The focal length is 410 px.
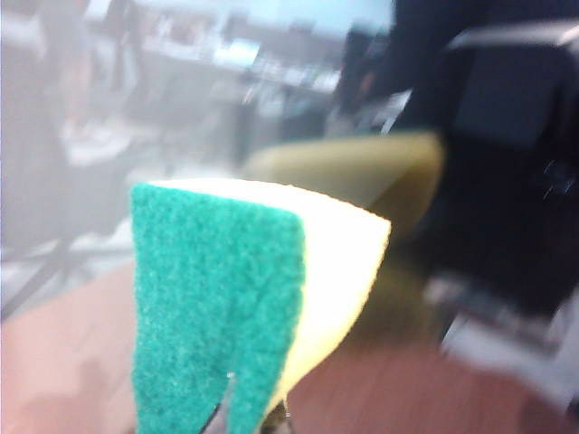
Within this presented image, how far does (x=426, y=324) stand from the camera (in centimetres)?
72.8

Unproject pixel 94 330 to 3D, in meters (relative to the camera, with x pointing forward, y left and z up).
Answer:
(0.585, 0.283, -0.162)

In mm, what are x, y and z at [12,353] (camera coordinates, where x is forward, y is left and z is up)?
(523, 359, -175)

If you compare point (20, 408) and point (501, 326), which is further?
point (501, 326)

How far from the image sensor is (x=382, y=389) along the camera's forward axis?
1.893 feet

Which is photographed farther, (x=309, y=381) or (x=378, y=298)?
(x=378, y=298)

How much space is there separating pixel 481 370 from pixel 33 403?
617 millimetres

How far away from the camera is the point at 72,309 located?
613mm

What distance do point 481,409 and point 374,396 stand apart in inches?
6.08

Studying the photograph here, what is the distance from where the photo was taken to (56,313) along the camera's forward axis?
0.601 meters

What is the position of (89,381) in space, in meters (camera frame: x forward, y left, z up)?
(0.507, 0.252, -0.203)

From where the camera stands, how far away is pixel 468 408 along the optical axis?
0.572 m

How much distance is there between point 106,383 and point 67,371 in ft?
0.176

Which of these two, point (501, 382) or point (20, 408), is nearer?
point (20, 408)

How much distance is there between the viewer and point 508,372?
65.0 cm

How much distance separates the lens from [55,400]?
1.562 ft

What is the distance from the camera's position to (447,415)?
55.5 cm

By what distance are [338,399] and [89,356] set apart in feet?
1.091

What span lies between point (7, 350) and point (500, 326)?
2.534 ft

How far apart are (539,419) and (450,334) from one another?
17.9cm

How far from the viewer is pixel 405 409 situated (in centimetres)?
55.3
